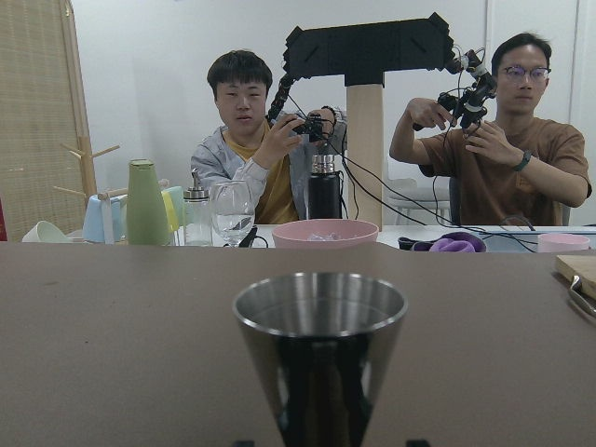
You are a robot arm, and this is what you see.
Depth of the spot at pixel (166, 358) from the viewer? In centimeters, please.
About 32.5 cm from the camera.
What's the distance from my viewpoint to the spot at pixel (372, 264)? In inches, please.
I'd say 21.4 in.
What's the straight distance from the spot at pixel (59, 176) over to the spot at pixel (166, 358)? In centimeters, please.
Roughly 176.4 cm.
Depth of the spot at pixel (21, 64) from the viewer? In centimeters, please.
Approximately 162.6 cm.
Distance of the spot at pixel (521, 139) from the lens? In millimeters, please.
Around 1478 mm.
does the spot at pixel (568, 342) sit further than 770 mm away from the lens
no
